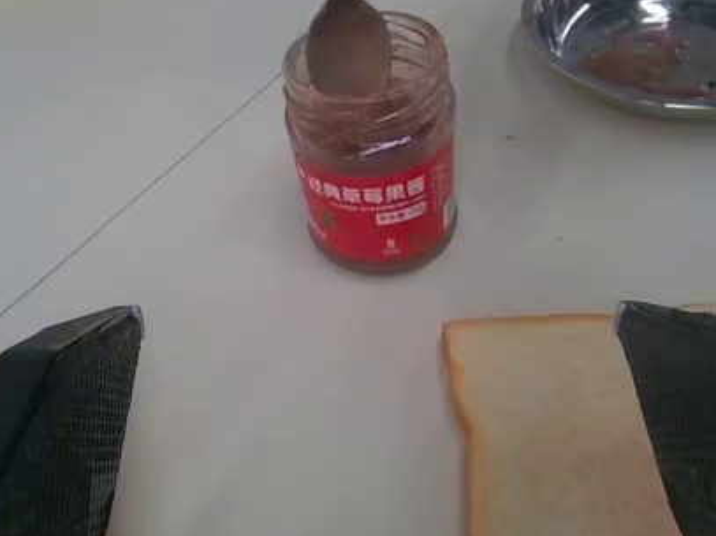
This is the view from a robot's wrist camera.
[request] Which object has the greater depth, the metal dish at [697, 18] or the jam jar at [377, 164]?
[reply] the metal dish
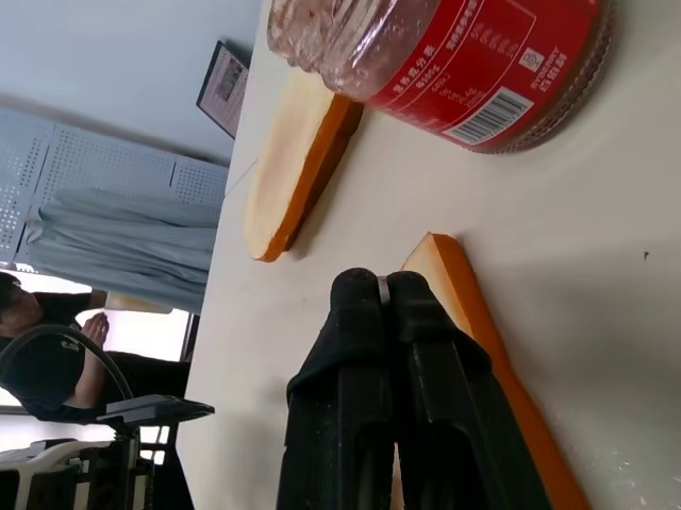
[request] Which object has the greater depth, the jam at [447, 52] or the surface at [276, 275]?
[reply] the surface at [276, 275]
